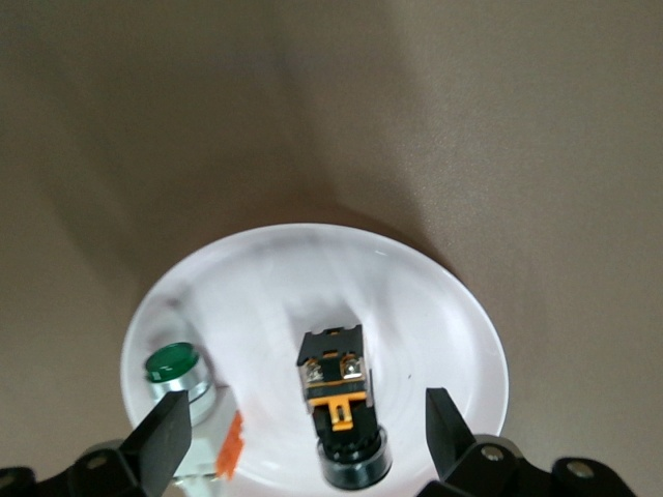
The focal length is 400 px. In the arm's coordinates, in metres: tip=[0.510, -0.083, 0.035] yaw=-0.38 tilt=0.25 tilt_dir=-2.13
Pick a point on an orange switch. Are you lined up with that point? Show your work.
Orange switch: pixel (337, 400)
Where the gripper would land: (309, 383)
Gap right in the image ≈ 0.012 m
Gap up in the image ≈ -0.007 m
Image right, in the arm's axes = (cos(yaw), sin(yaw)) = (cos(-0.38), sin(-0.38)) = (0.929, -0.371)
Image up, in the arm's axes = (-sin(yaw), cos(yaw)) = (0.371, 0.929)
Move = gap right × image right + gap up × image up = 0.012 × (0.929, -0.371) + (-0.007) × (0.371, 0.929) = (0.009, -0.011) m
Target = tip + move = (0.510, -0.083) + (0.009, -0.011) = (0.519, -0.094) m
Length of the move = √(0.009² + (-0.011)²) = 0.014 m
Lined up (within 0.02 m)? 0.014 < 0.02, so yes
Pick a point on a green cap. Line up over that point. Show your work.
Green cap: pixel (171, 366)
Where the gripper would land: (309, 383)
Gap right in the image ≈ -0.064 m
Gap up in the image ≈ 0.000 m
Image right, in the arm's axes = (cos(yaw), sin(yaw)) = (cos(-0.38), sin(-0.38)) = (0.929, -0.371)
Image up, in the arm's axes = (-sin(yaw), cos(yaw)) = (0.371, 0.929)
Move = gap right × image right + gap up × image up = -0.064 × (0.929, -0.371) + 0.000 × (0.371, 0.929) = (-0.059, 0.024) m
Target = tip + move = (0.510, -0.083) + (-0.059, 0.024) = (0.451, -0.059) m
Length of the move = √((-0.059)² + 0.024²) = 0.064 m
Lined up before the move (within 0.02 m)? 0.064 ≥ 0.02, so no
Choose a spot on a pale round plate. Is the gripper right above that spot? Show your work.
Pale round plate: pixel (414, 300)
Where the gripper would land: (309, 383)
Gap right in the image ≈ 0.048 m
Gap up in the image ≈ 0.025 m
Image right, in the arm's axes = (cos(yaw), sin(yaw)) = (cos(-0.38), sin(-0.38)) = (0.929, -0.371)
Image up, in the arm's axes = (-sin(yaw), cos(yaw)) = (0.371, 0.929)
Move = gap right × image right + gap up × image up = 0.048 × (0.929, -0.371) + 0.025 × (0.371, 0.929) = (0.054, 0.005) m
Target = tip + move = (0.510, -0.083) + (0.054, 0.005) = (0.564, -0.078) m
Length of the move = √(0.054² + 0.005²) = 0.054 m
Lined up (within 0.02 m)? 0.054 ≥ 0.02, so no
